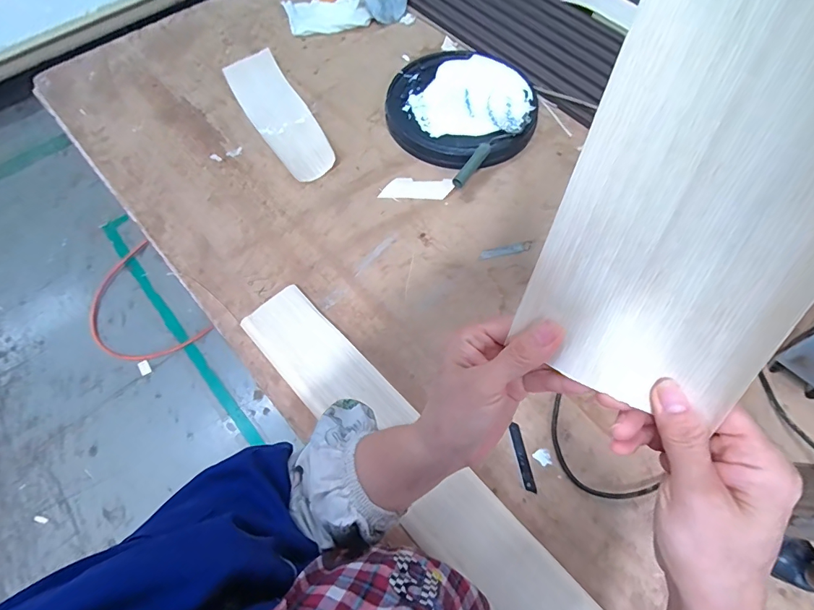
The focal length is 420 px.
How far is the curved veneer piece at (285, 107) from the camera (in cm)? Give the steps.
Edges: (242, 58), (321, 177)
Actual span across the view ≈ 30.6 cm
Span in the image = √((321 − 242)² + (177 − 58)²) = 143 px
Distance = focal length × actual span ÷ span in the image = 420 × 30.6 ÷ 143 = 89.9 cm
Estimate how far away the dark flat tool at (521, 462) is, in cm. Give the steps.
Edges: (512, 422), (532, 493)
Actual span across the view ≈ 10.8 cm
Span in the image = √((532 − 512)² + (493 − 422)²) = 74 px
Distance = focal length × actual span ÷ span in the image = 420 × 10.8 ÷ 74 = 61.3 cm
